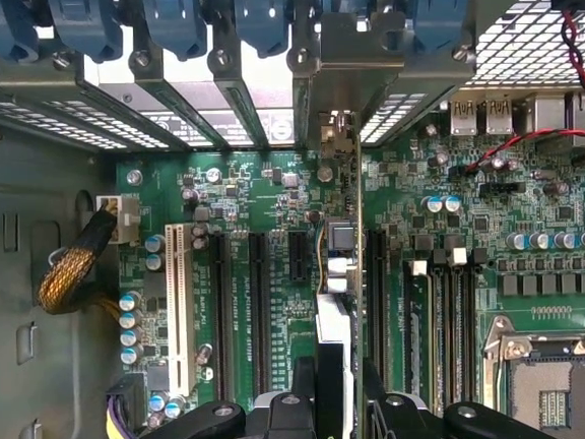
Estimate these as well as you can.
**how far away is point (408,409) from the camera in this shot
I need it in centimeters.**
9.5

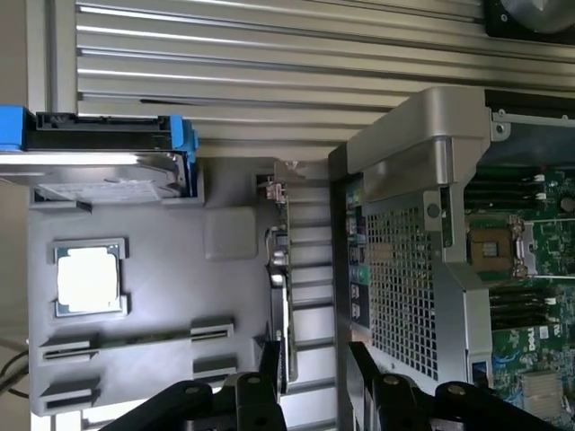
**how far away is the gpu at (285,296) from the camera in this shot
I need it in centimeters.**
25.4

